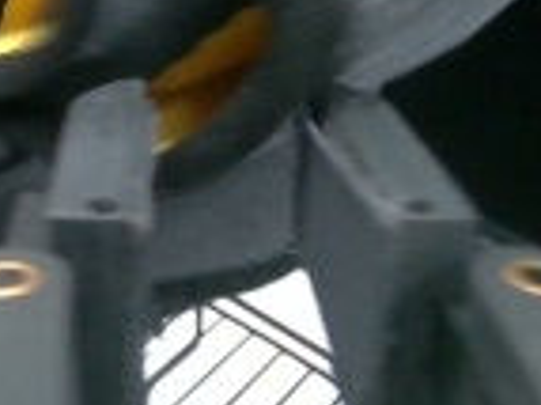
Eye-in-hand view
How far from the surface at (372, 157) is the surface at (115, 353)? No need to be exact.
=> 0.03 m
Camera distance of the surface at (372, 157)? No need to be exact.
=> 0.09 m
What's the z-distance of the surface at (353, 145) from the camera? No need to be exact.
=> 0.09 m
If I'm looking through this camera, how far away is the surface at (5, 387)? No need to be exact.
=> 0.06 m
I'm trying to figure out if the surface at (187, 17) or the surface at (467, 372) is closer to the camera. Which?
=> the surface at (467, 372)
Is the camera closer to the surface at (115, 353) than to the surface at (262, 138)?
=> yes
